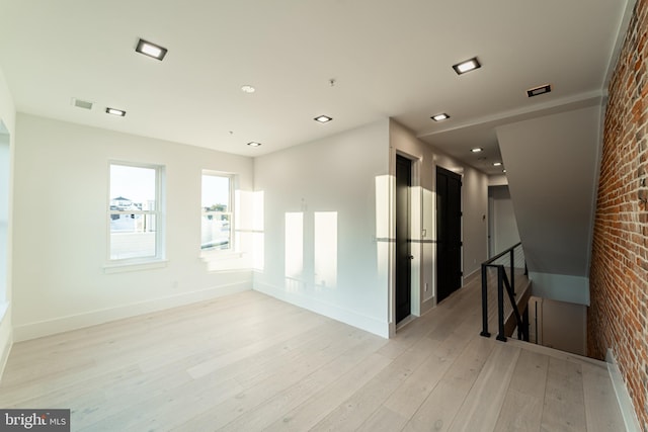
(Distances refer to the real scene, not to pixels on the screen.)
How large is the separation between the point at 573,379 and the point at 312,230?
10.5ft

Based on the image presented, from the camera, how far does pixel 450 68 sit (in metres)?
2.14

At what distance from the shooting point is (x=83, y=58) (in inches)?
79.8

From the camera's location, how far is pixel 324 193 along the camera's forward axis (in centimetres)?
394

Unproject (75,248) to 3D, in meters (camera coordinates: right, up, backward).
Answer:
(-3.22, -0.42, -3.43)

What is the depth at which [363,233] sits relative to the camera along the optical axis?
3.46 m

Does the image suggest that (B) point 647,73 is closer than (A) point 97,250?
Yes

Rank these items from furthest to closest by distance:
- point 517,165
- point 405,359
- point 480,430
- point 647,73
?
point 517,165 > point 405,359 > point 480,430 > point 647,73

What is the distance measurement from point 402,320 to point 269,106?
10.6ft

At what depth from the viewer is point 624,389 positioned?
6.33 feet

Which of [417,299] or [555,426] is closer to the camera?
[555,426]

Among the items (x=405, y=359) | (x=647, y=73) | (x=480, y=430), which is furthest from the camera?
(x=405, y=359)

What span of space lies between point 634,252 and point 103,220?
5451 mm

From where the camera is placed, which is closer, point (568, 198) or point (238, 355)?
point (238, 355)

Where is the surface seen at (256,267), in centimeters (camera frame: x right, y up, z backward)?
(-133, -102, -523)

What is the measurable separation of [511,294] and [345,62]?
366cm

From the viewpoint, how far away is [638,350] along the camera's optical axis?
166cm

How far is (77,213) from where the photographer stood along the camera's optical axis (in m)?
3.45

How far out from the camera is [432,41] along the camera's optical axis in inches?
71.8

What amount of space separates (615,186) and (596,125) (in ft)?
2.77

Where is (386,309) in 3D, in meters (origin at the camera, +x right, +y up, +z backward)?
(0.75, -1.12, -3.20)

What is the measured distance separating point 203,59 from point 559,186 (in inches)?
174

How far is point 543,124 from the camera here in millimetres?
3004
